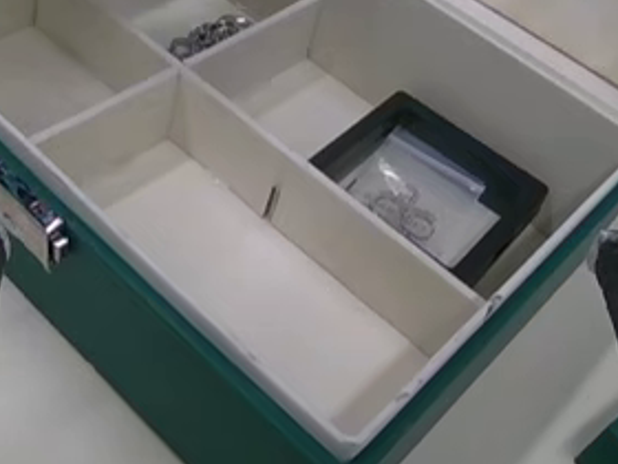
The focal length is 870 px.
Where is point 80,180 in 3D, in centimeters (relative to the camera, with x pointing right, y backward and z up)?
(-7.9, -29.5, 1.8)

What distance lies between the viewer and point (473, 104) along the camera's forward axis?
0.332 meters

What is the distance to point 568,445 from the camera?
0.294 metres

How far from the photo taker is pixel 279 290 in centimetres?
29.5

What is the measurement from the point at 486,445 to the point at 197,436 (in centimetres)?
9.9

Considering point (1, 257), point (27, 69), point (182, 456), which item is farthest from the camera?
point (27, 69)

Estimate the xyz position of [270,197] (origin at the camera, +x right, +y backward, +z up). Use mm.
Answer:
(-14, -306, 12)

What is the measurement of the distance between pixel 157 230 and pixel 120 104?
0.045 meters

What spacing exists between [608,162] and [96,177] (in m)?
0.179

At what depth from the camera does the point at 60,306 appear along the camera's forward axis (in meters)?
0.253

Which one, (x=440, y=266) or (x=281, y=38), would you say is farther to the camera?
(x=281, y=38)

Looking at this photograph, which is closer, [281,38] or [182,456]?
[182,456]

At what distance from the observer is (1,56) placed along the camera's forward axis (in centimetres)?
32.6

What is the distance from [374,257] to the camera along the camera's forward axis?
286mm

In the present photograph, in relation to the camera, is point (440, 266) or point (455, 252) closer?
point (440, 266)

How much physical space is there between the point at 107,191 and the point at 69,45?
0.235 ft

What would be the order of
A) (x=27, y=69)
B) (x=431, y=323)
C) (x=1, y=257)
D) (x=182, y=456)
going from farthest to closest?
(x=27, y=69) → (x=431, y=323) → (x=182, y=456) → (x=1, y=257)

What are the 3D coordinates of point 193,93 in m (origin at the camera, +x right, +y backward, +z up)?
(-0.042, -0.306, 0.049)

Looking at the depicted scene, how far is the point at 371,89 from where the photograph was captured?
0.358 meters

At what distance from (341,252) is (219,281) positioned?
0.042m

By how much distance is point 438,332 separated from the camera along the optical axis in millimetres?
283

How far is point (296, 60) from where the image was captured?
0.362 metres

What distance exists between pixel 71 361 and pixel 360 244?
0.326ft
